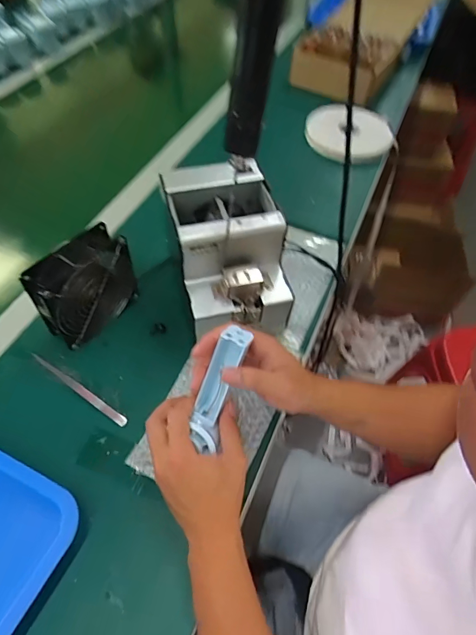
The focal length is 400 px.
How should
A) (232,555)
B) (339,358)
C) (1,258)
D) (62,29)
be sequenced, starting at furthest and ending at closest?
(1,258) → (339,358) → (62,29) → (232,555)

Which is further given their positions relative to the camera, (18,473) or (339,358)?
(339,358)

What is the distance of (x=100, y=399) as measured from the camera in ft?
1.556

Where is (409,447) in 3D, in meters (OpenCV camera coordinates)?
(0.190, 0.144, 0.443)

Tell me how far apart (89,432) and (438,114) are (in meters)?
1.454

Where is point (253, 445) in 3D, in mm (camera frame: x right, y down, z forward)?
(18, 143, 449)

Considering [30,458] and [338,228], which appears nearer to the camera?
[30,458]

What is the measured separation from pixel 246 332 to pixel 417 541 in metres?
0.214

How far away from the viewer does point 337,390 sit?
0.422m

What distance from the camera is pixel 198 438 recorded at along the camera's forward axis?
391 millimetres

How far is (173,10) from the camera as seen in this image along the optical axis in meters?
1.365

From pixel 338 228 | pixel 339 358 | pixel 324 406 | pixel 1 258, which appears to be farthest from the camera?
pixel 1 258

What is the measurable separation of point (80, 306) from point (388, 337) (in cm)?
120.2

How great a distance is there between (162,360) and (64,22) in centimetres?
100.6

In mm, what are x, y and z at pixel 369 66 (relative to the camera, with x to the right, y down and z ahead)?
(280, -535, 875)

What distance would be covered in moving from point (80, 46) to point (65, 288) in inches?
42.05

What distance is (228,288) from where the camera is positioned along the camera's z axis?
0.462 meters

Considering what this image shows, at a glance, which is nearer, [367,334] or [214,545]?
[214,545]

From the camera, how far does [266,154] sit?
75.6 centimetres

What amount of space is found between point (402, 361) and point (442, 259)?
37.0 centimetres

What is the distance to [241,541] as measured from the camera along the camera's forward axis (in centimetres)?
37.0

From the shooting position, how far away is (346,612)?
1.019 ft

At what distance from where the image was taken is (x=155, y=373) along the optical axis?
552 millimetres
